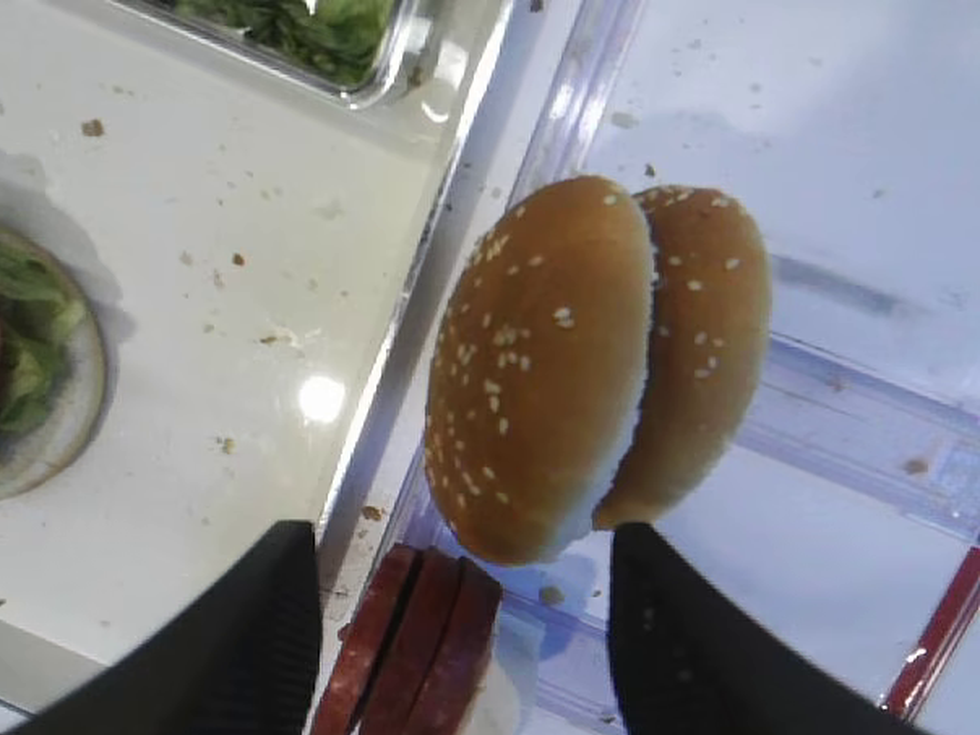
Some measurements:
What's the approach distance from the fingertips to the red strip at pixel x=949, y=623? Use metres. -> 0.103
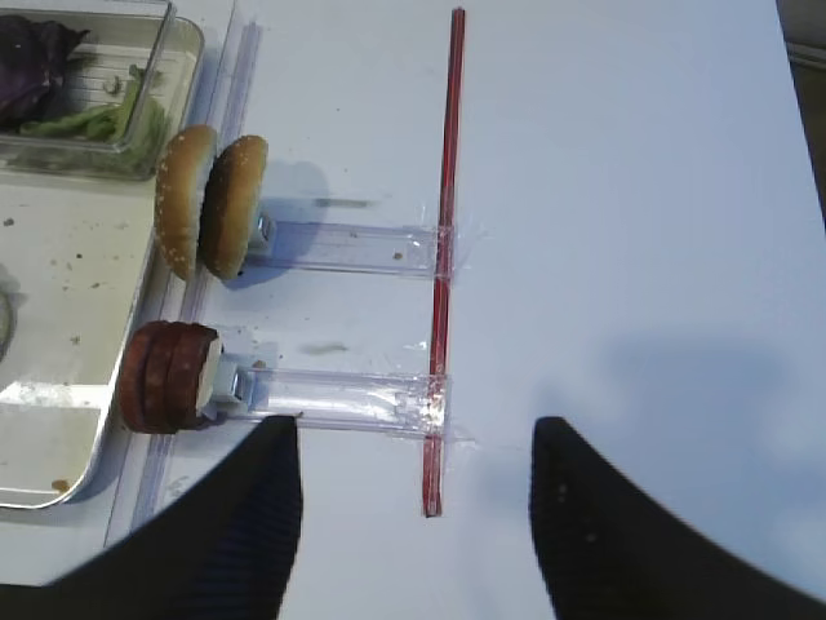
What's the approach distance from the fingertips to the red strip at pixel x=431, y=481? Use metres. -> 0.213
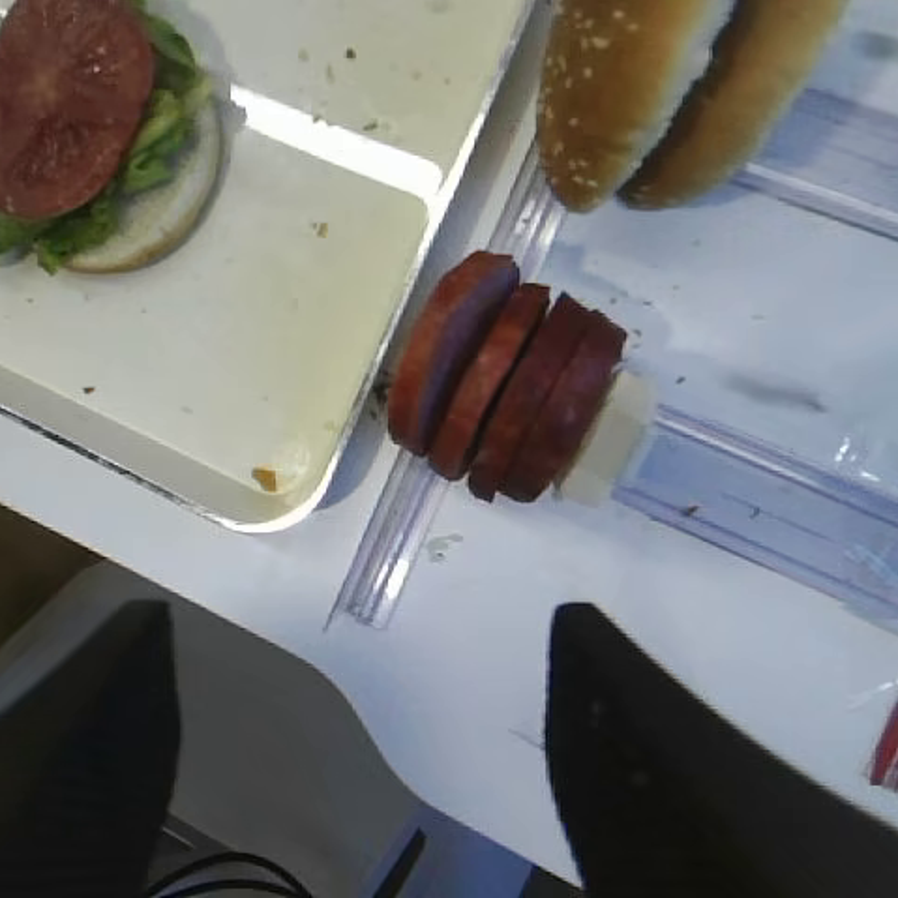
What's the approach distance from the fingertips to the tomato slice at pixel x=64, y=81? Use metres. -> 0.228
